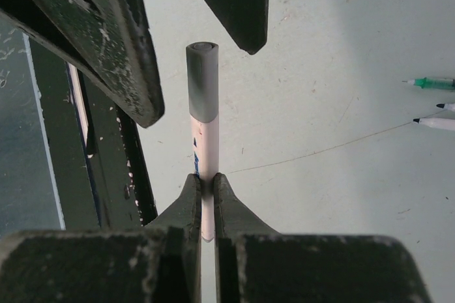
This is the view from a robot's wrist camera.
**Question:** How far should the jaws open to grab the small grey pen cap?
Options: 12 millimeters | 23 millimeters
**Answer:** 12 millimeters

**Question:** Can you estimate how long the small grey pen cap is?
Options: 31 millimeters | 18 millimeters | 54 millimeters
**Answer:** 31 millimeters

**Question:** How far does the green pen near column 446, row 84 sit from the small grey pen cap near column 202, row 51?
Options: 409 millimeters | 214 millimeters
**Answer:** 214 millimeters

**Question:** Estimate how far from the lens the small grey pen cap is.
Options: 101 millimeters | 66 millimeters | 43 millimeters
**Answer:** 101 millimeters

